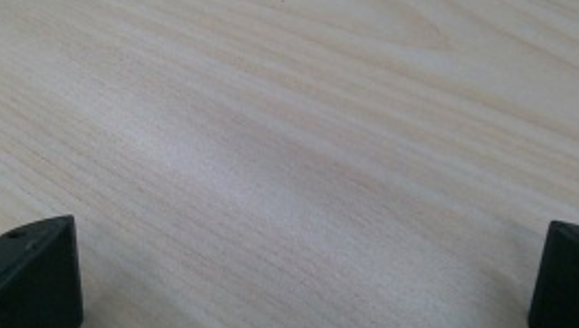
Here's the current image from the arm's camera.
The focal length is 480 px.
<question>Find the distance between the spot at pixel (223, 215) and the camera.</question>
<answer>I'd say 107 mm.</answer>
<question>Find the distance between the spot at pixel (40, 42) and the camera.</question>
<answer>I'd say 131 mm.</answer>
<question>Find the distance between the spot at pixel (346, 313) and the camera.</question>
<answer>I'd say 97 mm.</answer>
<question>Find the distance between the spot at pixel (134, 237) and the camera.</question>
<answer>I'd say 103 mm.</answer>
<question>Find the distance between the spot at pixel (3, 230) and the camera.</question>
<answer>I'd say 101 mm.</answer>
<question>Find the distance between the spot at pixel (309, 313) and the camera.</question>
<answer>I'd say 97 mm.</answer>
